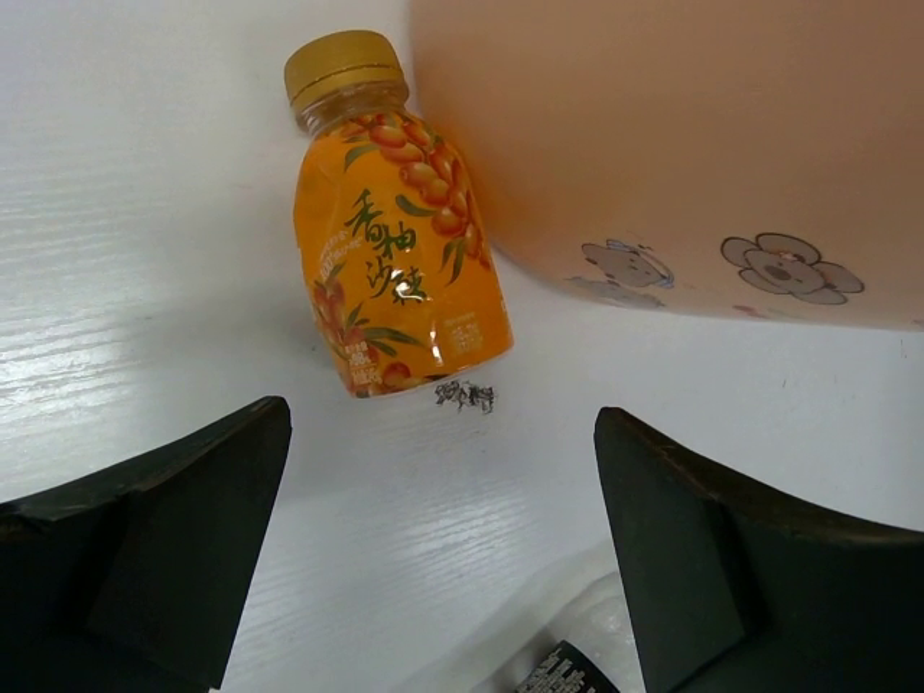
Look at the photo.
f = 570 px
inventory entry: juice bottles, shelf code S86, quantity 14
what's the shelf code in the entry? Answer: the shelf code is S86.
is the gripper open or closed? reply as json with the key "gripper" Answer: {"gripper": "open"}
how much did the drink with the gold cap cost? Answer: can't tell from the photo
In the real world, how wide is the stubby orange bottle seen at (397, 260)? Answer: 6.1 centimetres
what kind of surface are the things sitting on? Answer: they're on a whitish surface with a faint streaky grain.
